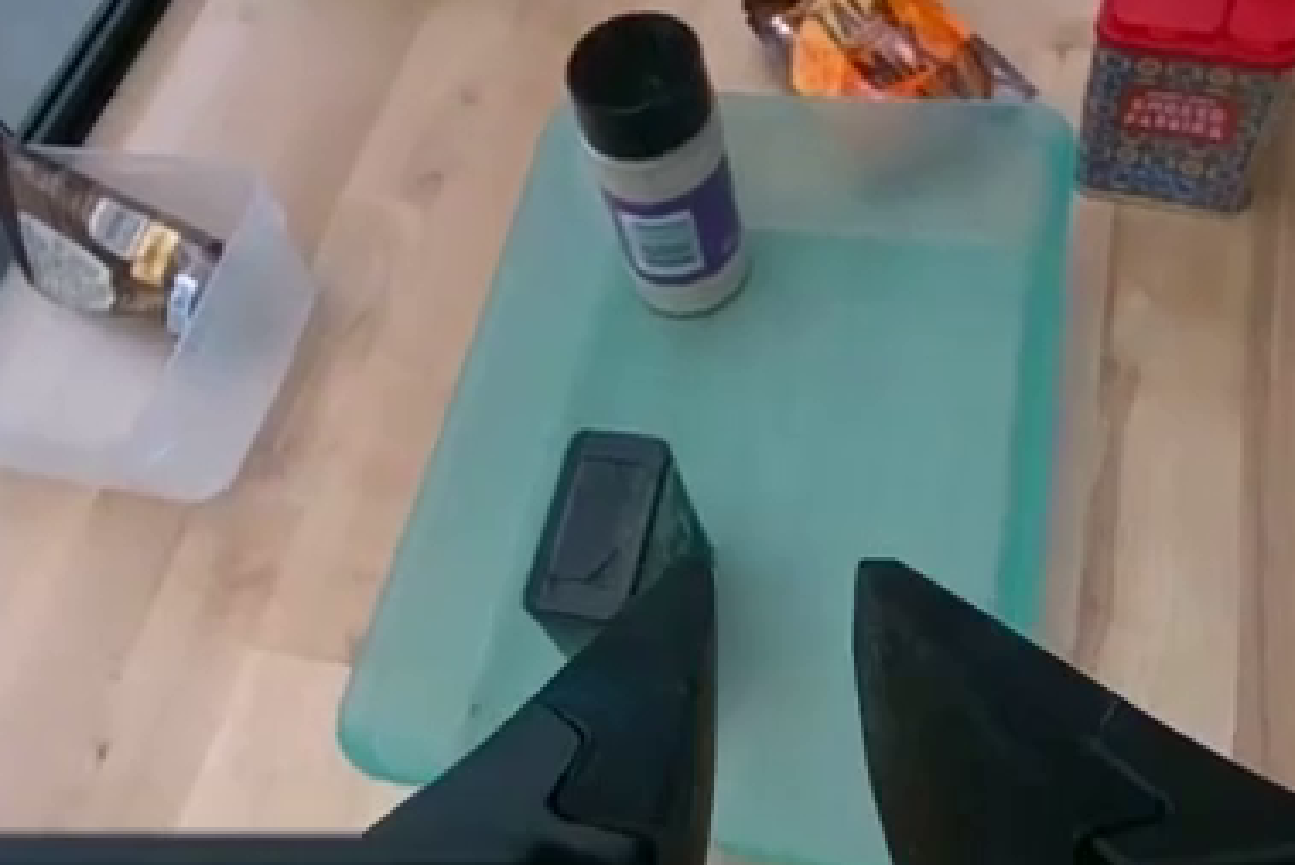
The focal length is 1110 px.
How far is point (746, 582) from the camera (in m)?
0.379
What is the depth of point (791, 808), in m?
0.341
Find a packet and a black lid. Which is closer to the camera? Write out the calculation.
Packet: at (111, 258), depth ≈ 44.8 cm
Black lid: at (637, 73), depth ≈ 34.3 cm
Depths: 34.3 < 44.8
Closer to the camera: black lid
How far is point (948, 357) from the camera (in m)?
0.405
